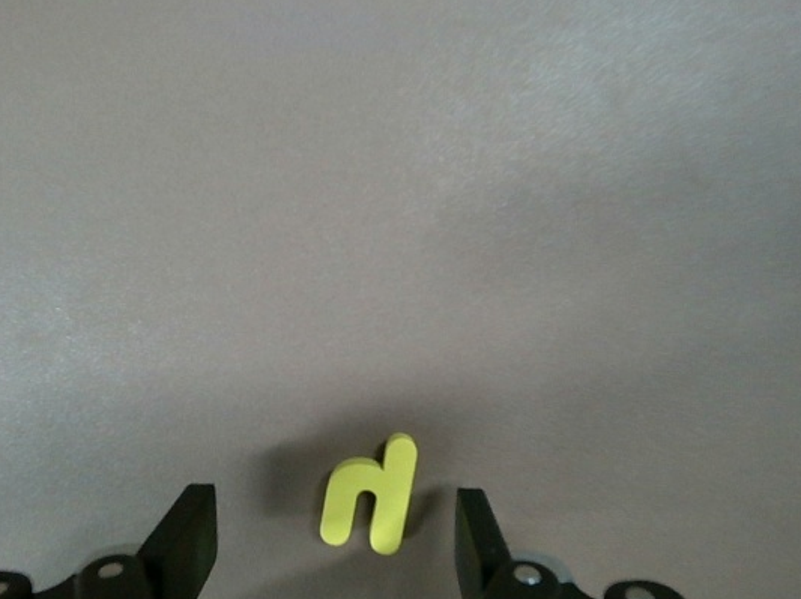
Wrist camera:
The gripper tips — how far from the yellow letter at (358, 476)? 1.7 centimeters
